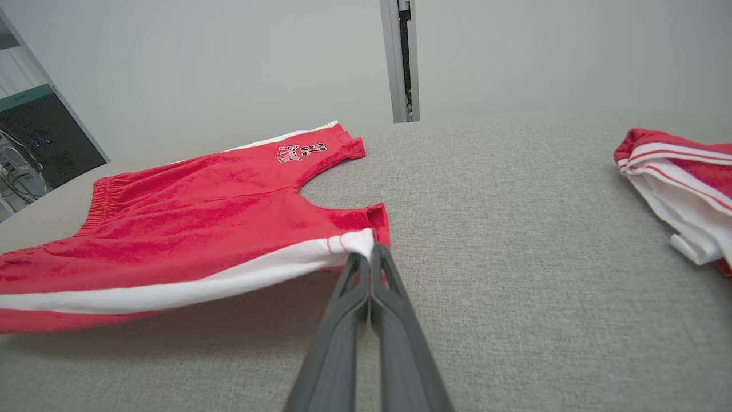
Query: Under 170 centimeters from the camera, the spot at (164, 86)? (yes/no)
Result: yes
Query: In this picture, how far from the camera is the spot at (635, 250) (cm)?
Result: 17.6 centimeters
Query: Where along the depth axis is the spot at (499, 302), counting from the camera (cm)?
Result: 16.5 centimeters
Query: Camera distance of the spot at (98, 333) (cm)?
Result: 20.4 centimeters
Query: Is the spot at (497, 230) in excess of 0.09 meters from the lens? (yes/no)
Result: yes
